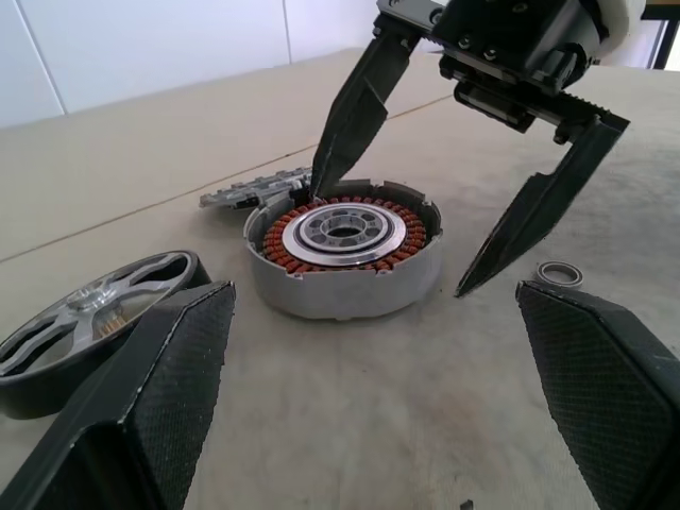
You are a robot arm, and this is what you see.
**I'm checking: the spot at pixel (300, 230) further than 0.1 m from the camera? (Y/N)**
Y

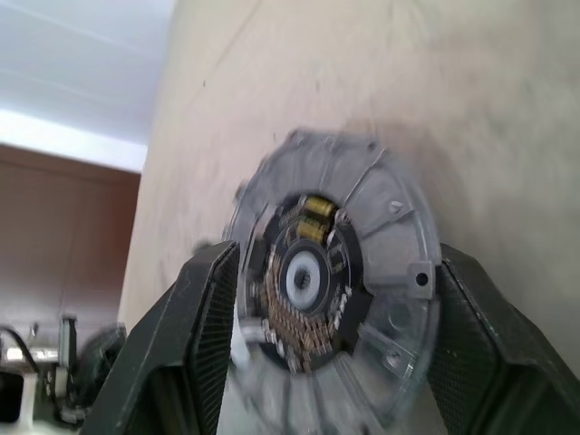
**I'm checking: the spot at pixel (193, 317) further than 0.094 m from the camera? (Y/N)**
N

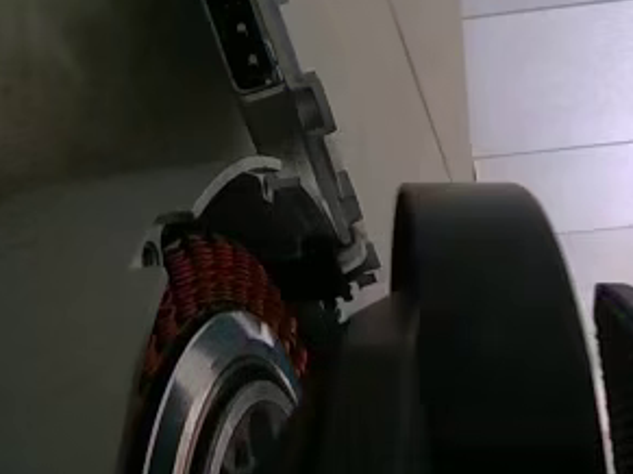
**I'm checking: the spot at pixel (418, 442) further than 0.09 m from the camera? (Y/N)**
N

